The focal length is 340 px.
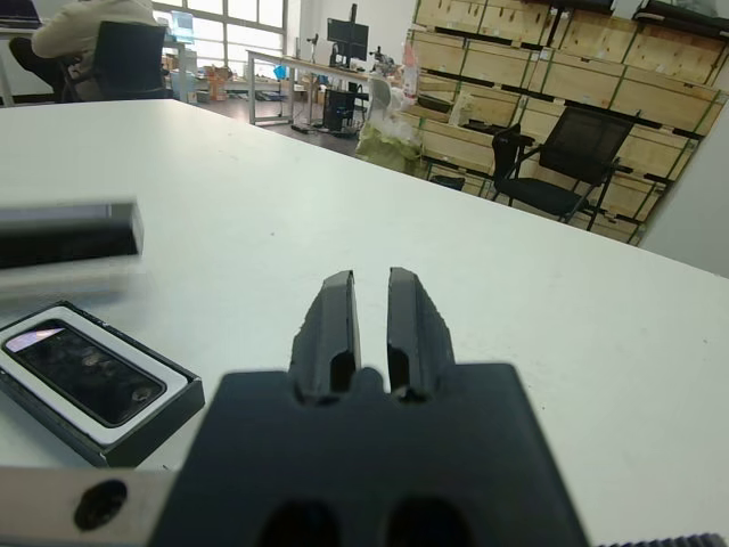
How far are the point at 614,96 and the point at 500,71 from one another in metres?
0.830

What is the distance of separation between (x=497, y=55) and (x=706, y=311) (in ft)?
9.187

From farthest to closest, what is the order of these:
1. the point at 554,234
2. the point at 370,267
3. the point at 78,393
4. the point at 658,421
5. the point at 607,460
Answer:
1. the point at 554,234
2. the point at 370,267
3. the point at 658,421
4. the point at 607,460
5. the point at 78,393

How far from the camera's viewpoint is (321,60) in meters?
3.715

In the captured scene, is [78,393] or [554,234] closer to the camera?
[78,393]

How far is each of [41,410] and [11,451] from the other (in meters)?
0.023

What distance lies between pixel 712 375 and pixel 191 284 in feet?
1.421

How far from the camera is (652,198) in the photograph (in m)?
2.108

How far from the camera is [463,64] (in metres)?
2.623

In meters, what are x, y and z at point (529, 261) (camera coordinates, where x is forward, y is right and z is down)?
(0.406, 0.183, -0.037)

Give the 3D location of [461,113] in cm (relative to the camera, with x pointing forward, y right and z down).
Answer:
(265.4, 67.0, -140.7)

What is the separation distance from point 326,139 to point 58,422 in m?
4.106

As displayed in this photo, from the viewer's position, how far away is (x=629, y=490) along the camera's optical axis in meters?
0.179

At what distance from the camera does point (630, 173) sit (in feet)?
6.968

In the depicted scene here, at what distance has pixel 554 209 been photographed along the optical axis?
1.844 metres

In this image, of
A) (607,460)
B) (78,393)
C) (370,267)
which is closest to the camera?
(78,393)

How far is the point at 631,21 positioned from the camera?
2.045 m

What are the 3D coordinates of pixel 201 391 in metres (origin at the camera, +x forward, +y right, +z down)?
(0.173, -0.090, 0.051)

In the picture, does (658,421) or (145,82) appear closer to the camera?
(658,421)

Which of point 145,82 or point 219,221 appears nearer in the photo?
point 219,221

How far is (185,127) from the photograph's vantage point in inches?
26.16

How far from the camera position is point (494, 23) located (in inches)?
95.42

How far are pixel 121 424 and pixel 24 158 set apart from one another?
47.0 cm
